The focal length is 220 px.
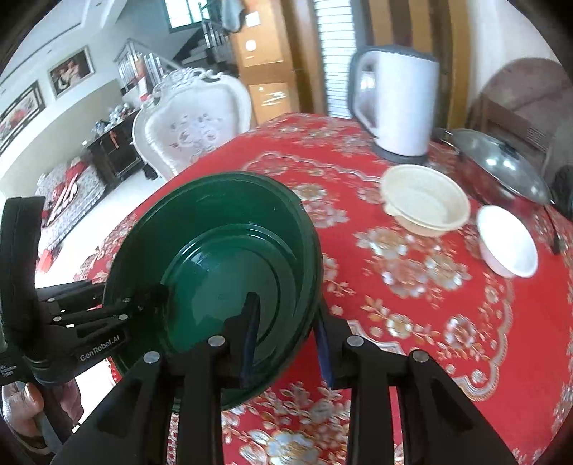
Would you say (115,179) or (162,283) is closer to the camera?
(162,283)

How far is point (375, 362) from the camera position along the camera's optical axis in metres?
0.063

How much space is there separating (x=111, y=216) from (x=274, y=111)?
2.119 meters

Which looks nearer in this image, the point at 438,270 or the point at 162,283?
the point at 162,283

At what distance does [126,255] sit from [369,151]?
48.2 cm

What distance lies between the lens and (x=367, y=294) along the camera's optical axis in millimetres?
235

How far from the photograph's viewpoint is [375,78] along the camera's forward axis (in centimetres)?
30.9

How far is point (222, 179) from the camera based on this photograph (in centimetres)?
17.4

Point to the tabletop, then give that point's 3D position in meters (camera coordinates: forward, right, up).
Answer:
(412, 304), at (0.216, 0.146, -0.070)

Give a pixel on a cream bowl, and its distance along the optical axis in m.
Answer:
[426,206], 0.303 m

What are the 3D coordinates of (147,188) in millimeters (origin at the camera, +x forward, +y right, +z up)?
(2088, -1530, 609)

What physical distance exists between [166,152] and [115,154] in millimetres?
2518

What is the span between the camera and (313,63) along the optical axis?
79.6cm

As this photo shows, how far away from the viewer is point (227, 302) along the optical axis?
0.569 ft

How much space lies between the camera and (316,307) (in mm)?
100

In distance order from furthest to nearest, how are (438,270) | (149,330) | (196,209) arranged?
(438,270)
(196,209)
(149,330)

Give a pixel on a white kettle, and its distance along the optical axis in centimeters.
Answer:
(398, 104), 31.5 centimeters

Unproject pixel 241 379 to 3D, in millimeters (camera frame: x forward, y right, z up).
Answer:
(64, -14, -46)

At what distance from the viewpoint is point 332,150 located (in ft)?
1.497

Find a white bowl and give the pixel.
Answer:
[509,247]

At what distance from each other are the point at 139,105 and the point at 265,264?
3437 millimetres
